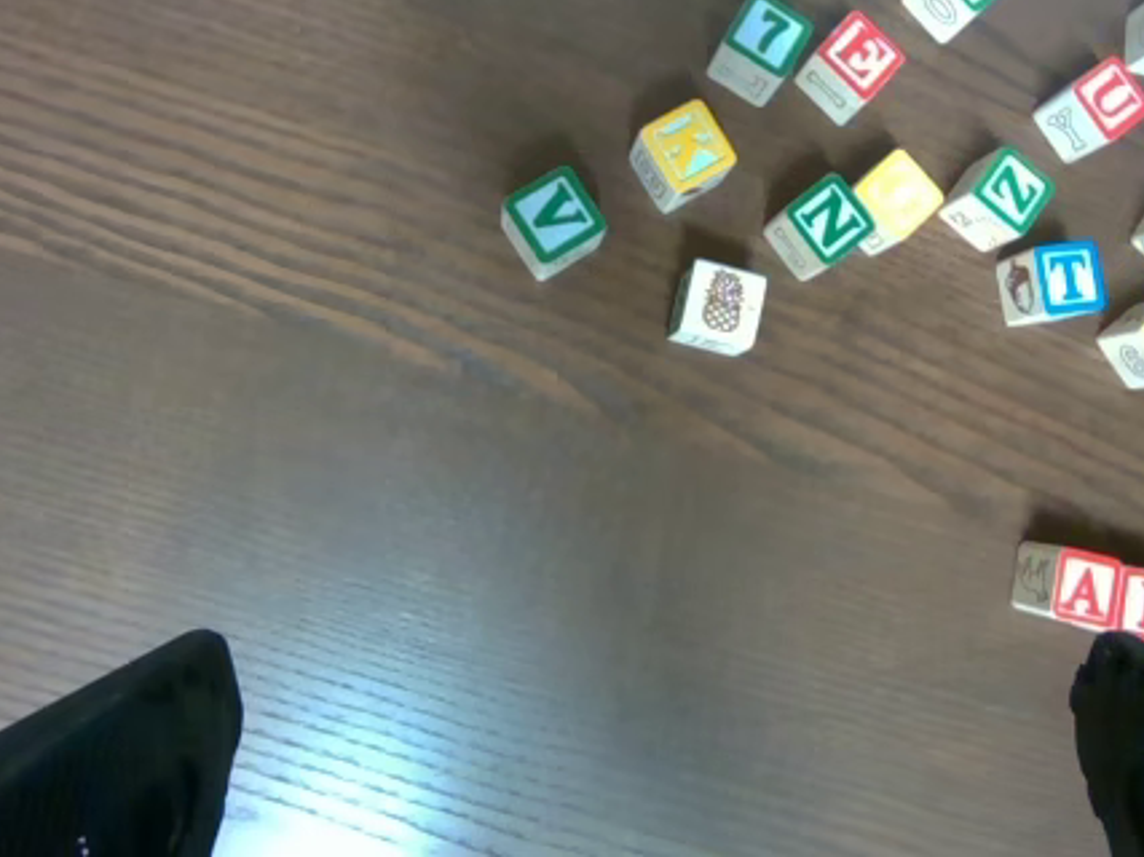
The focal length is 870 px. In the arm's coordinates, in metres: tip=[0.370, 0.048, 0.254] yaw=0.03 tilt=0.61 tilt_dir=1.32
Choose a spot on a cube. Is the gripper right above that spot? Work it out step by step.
Cube: pixel (681, 151)
Going straight down, the gripper lands at: (517, 541)
Offset right in the picture ~ 0.058 m
Offset up in the picture ~ 0.155 m
Picture right, in the arm's axes = (cos(yaw), sin(yaw)) = (cos(0.03), sin(0.03)) = (1.000, 0.030)
Picture up, in the arm's axes = (-sin(yaw), cos(yaw)) = (-0.030, 1.000)
Move = offset right * picture right + offset up * picture up = 0.058 * (1.000, 0.030) + 0.155 * (-0.030, 1.000) = (0.053, 0.157) m
New position = tip + move = (0.370, 0.048) + (0.053, 0.157) = (0.423, 0.205) m
Length of the move = sqrt(0.053**2 + 0.157**2) = 0.166 m
Lined up (within 0.02 m)? 0.166 >= 0.02, so no
